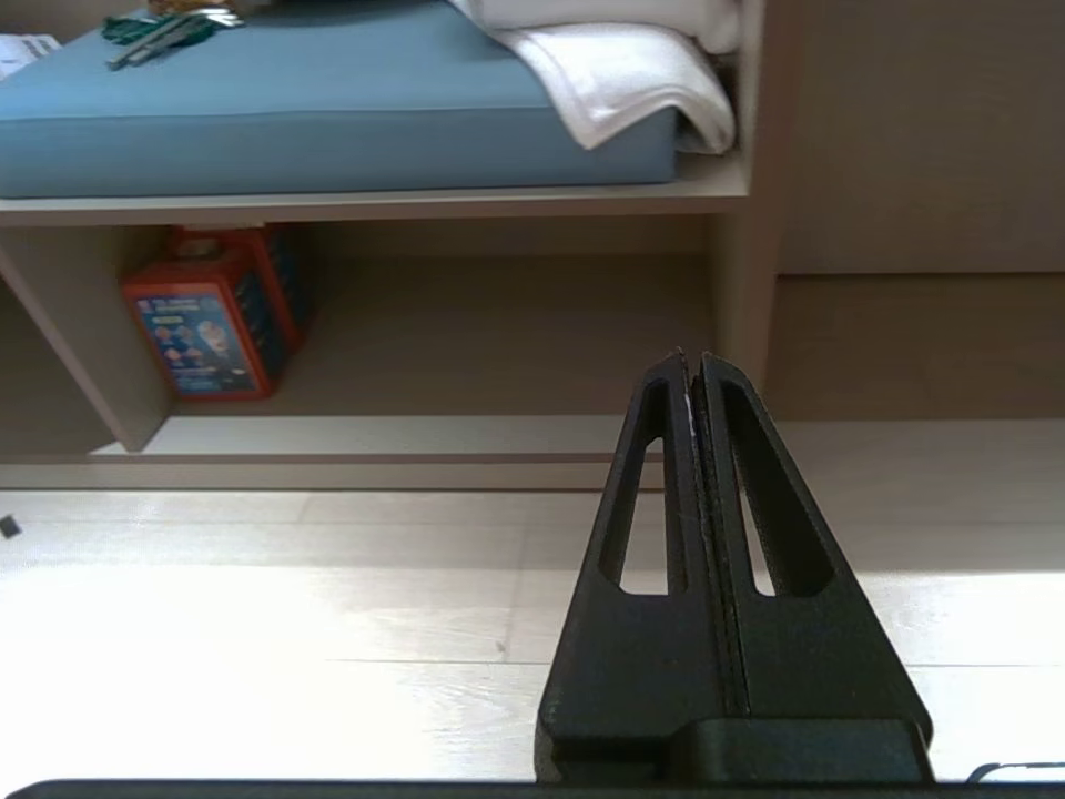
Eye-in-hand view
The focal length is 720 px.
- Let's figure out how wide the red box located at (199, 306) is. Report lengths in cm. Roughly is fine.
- Something like 16cm.
